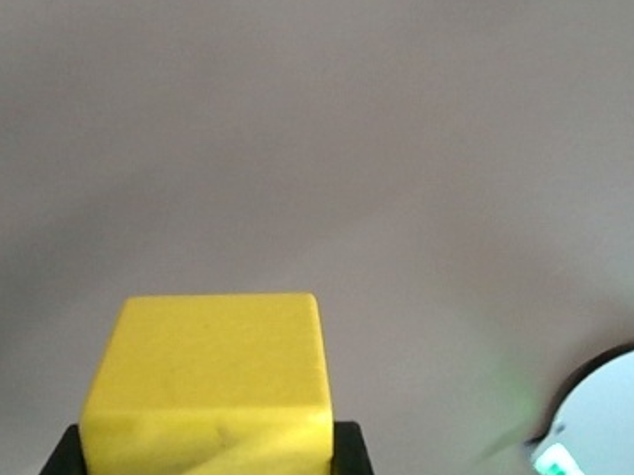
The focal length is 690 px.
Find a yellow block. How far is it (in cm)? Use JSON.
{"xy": [208, 408], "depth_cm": 13.1}
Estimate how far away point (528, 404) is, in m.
0.577
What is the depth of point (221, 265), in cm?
45.4
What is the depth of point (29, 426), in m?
0.492
